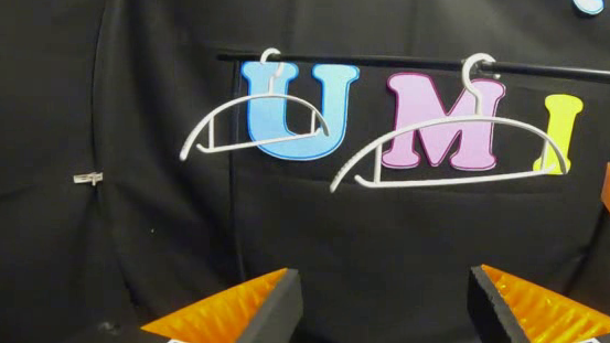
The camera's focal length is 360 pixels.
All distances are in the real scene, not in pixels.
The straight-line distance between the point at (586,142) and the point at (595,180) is 17 centimeters.
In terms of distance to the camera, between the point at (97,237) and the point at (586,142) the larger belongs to the point at (97,237).
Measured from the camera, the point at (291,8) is 91 centimeters away.
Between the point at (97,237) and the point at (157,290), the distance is 32 centimeters.
